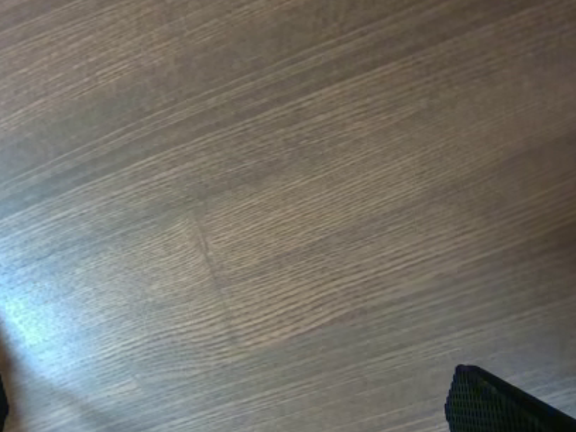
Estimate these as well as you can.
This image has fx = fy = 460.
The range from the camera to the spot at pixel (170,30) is 30.5 centimetres.
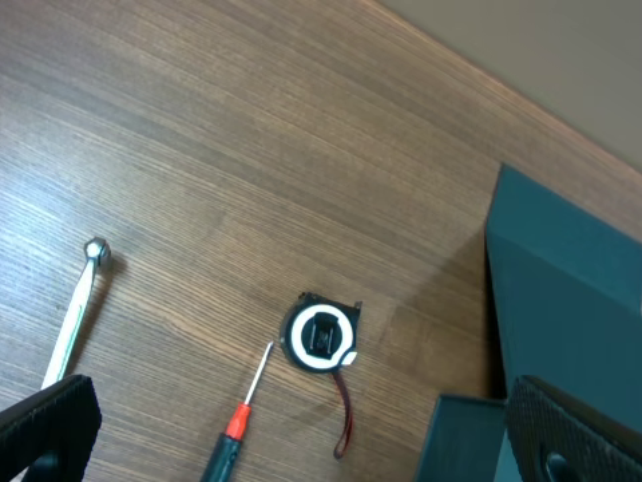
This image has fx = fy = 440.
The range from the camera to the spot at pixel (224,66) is 37.9 centimetres.
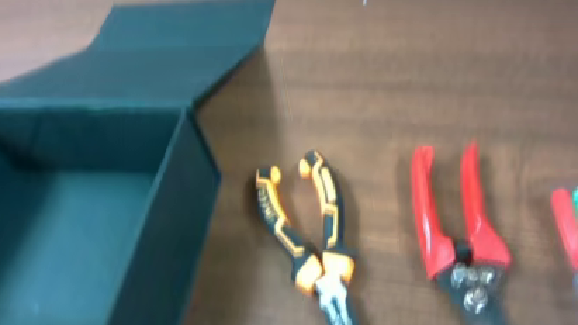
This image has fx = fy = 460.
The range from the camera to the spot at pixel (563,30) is 40.5 centimetres.
